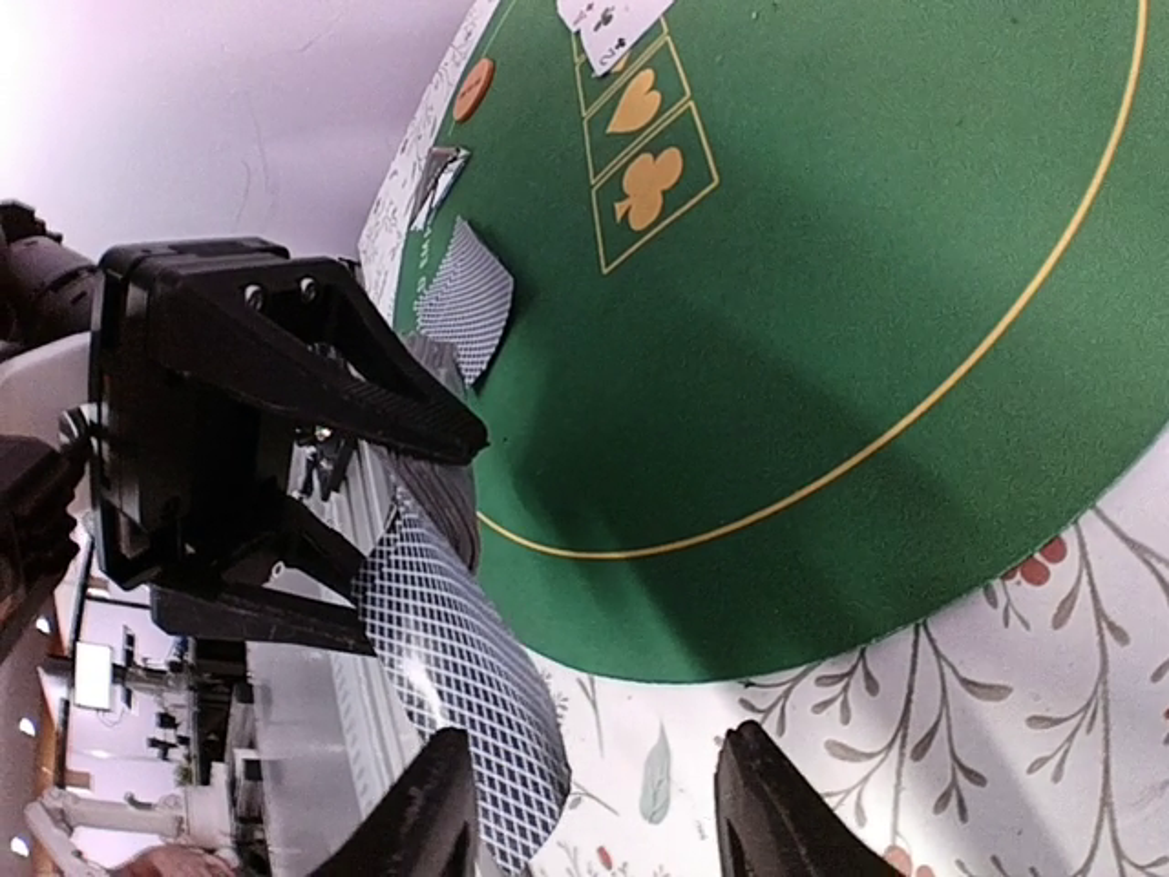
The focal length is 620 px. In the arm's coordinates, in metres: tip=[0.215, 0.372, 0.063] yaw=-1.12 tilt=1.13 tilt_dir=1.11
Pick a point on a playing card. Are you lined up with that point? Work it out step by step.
Playing card: pixel (614, 26)
Going straight down, the gripper lands at: (595, 753)
Offset right in the image ~ -0.033 m (measured parallel to the ground, though from here the point appears right of the landing spot)
Offset up in the image ~ 0.270 m
Image right, in the arm's axes = (cos(yaw), sin(yaw)) = (cos(-1.12), sin(-1.12)) = (0.436, -0.900)
Image up, in the arm's axes = (-sin(yaw), cos(yaw)) = (0.900, 0.436)
Move = offset right * image right + offset up * image up = -0.033 * (0.436, -0.900) + 0.270 * (0.900, 0.436) = (0.229, 0.147) m
New position = tip + move = (0.215, 0.372) + (0.229, 0.147) = (0.444, 0.519) m
Length of the move = sqrt(0.229**2 + 0.147**2) = 0.272 m
Lined up (within 0.02 m)? 0.272 >= 0.02, so no
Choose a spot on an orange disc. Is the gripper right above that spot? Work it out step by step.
Orange disc: pixel (477, 83)
Going straight down, the gripper lands at: (595, 753)
Offset right in the image ~ -0.167 m
Offset up in the image ~ 0.371 m
Image right, in the arm's axes = (cos(yaw), sin(yaw)) = (cos(-1.12), sin(-1.12)) = (0.436, -0.900)
Image up, in the arm's axes = (-sin(yaw), cos(yaw)) = (0.900, 0.436)
Move = offset right * image right + offset up * image up = -0.167 * (0.436, -0.900) + 0.371 * (0.900, 0.436) = (0.261, 0.312) m
New position = tip + move = (0.215, 0.372) + (0.261, 0.312) = (0.476, 0.684) m
Length of the move = sqrt(0.261**2 + 0.312**2) = 0.407 m
Lined up (within 0.02 m)? 0.407 >= 0.02, so no
